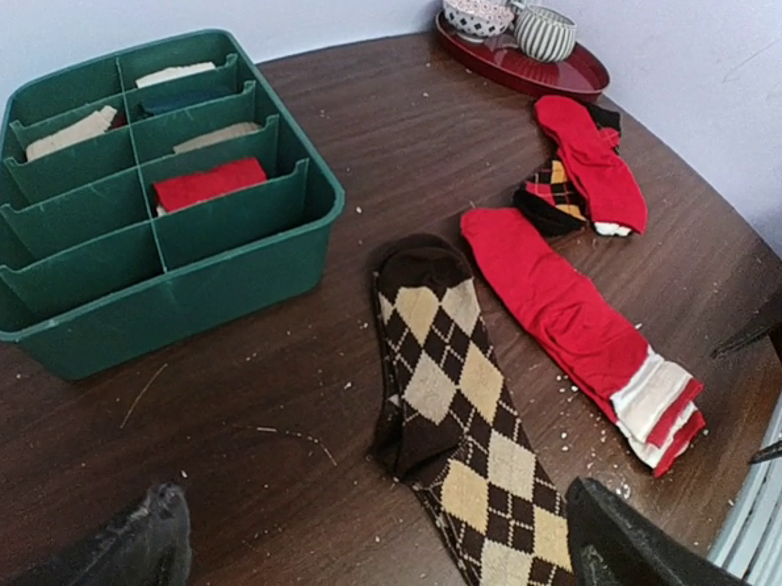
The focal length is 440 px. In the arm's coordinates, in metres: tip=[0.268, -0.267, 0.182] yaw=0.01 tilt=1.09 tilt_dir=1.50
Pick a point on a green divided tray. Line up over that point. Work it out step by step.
Green divided tray: at (96, 280)
Going straight down, the gripper lands at: (340, 546)
Error right in the picture ≈ -0.181 m
Error up in the picture ≈ 0.148 m
Picture right, in the arm's axes = (cos(yaw), sin(yaw)) = (cos(0.01), sin(0.01)) = (1.000, 0.010)
Picture up, in the arm's axes = (-sin(yaw), cos(yaw)) = (-0.010, 1.000)
Move = error right * picture right + error up * picture up = -0.181 * (1.000, 0.010) + 0.148 * (-0.010, 1.000) = (-0.182, 0.146) m
Target = tip + move = (0.268, -0.267) + (-0.182, 0.146) = (0.086, -0.121) m
Length of the move = sqrt((-0.182)^2 + 0.146^2) = 0.233 m
Lined up to begin with (within 0.02 m)? 0.233 >= 0.02, so no
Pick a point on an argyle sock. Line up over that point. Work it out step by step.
Argyle sock: at (450, 435)
Going straight down, the gripper lands at: (340, 546)
Error right in the picture ≈ 0.065 m
Error up in the picture ≈ 0.068 m
Picture right, in the arm's axes = (cos(yaw), sin(yaw)) = (cos(0.01), sin(0.01)) = (1.000, 0.010)
Picture up, in the arm's axes = (-sin(yaw), cos(yaw)) = (-0.010, 1.000)
Move = error right * picture right + error up * picture up = 0.065 * (1.000, 0.010) + 0.068 * (-0.010, 1.000) = (0.064, 0.069) m
Target = tip + move = (0.268, -0.267) + (0.064, 0.069) = (0.332, -0.198) m
Length of the move = sqrt(0.064^2 + 0.069^2) = 0.094 m
Lined up to begin with (within 0.02 m)? 0.094 >= 0.02, so no
